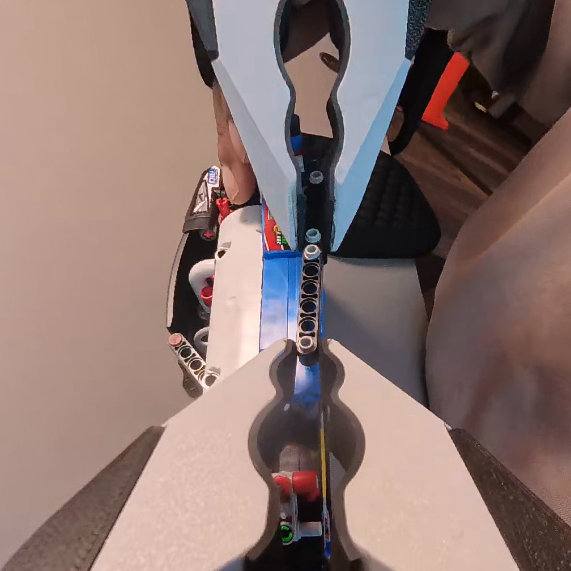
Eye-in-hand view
> I'd like the distance from the camera to pixel (535, 569). Report lengths in mm.
I'd estimate 58 mm.
> camera to pixel (92, 153) longer than camera to pixel (345, 352)?
yes
> Does pixel (6, 507) appear deeper in the image than pixel (45, 16)?
no
> Give the depth of pixel (537, 174) relative to the camera. Report lengths in mm.
It's about 338 mm away.
> Distance of pixel (44, 422) from camera < 100 mm?
no
